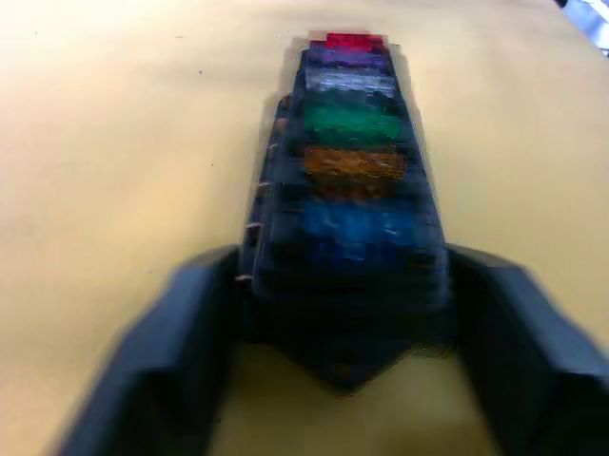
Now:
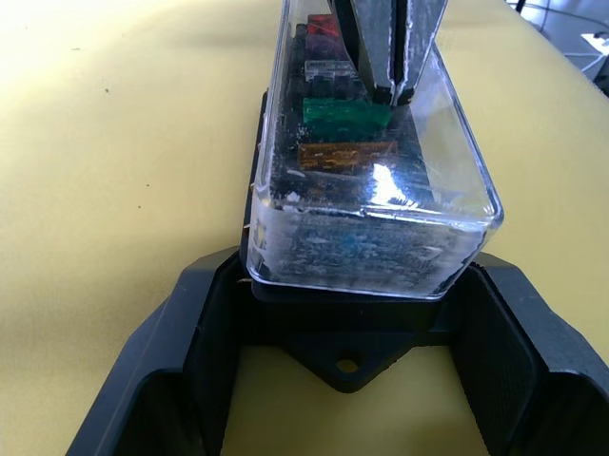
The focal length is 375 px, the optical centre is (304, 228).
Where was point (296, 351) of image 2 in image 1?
on the gripper
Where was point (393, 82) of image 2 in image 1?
moved
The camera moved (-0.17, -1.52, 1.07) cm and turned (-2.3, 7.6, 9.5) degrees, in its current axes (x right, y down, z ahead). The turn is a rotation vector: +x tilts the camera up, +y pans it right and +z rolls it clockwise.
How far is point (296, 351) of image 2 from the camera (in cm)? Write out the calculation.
In image 1: it moves with the camera, so can't triangulate
Depth by eye ~ 7.8 cm
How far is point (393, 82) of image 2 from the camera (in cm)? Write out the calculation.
In image 1: it moved, so can't triangulate
Depth by eye ~ 7.4 cm
